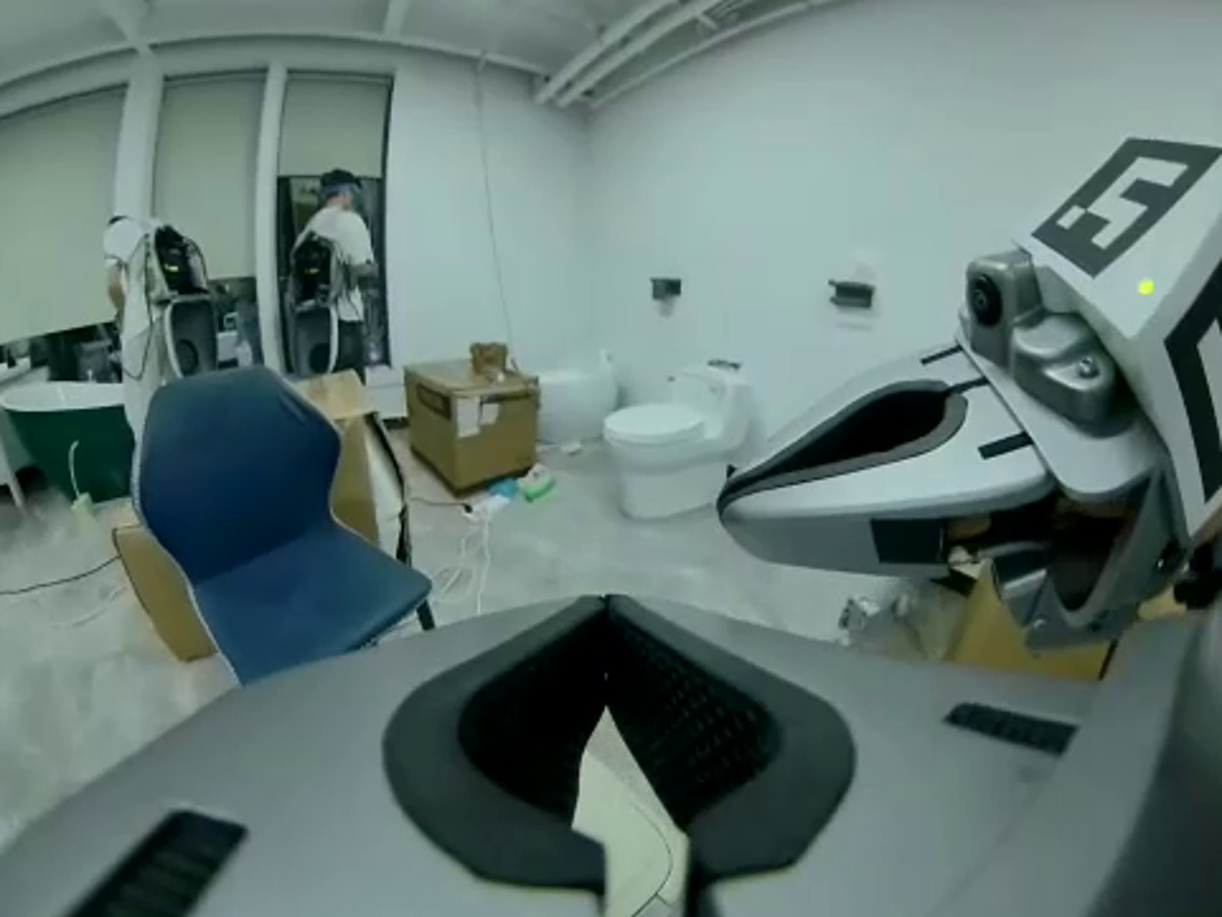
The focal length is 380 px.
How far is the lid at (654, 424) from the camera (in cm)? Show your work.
Physical span ≈ 43.7 cm
Opposite edges: (605, 424), (702, 424)
Apparent span = 702 - 605 = 97 px
Distance = focal length * physical span / apparent span = 380 * 43.7 / 97 = 171.2 cm
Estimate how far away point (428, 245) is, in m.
2.503
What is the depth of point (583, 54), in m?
1.984
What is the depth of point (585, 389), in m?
2.542
